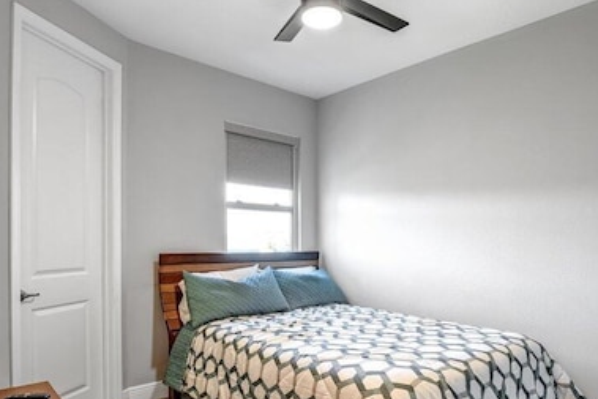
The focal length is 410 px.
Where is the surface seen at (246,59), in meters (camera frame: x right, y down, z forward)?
(-0.41, -1.12, 3.55)

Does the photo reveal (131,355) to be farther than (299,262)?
No

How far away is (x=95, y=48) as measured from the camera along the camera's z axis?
291 cm

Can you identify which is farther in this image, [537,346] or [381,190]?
[381,190]

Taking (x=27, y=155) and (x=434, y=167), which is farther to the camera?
(x=434, y=167)

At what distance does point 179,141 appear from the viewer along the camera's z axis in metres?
3.45

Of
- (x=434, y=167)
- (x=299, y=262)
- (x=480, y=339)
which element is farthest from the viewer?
(x=299, y=262)

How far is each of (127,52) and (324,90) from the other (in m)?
1.83

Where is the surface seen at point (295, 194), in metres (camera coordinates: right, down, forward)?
(-0.02, -0.03, 4.27)

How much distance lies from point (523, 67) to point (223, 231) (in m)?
2.61

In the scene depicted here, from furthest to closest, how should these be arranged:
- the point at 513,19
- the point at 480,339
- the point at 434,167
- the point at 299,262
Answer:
the point at 299,262, the point at 434,167, the point at 513,19, the point at 480,339

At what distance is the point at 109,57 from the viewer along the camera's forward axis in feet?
9.91

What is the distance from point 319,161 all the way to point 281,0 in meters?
1.96

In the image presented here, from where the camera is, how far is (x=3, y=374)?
2.11 meters

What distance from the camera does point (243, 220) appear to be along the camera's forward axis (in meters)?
3.87

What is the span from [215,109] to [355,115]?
1.32 meters

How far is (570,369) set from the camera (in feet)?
7.98

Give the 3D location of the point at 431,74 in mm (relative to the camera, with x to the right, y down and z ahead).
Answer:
(1091, -998, 3450)

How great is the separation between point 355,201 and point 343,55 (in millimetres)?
1293

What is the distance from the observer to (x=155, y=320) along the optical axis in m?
3.17

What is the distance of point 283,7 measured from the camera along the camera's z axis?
2745 millimetres

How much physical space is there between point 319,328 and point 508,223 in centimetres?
152

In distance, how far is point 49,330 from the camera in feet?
8.17
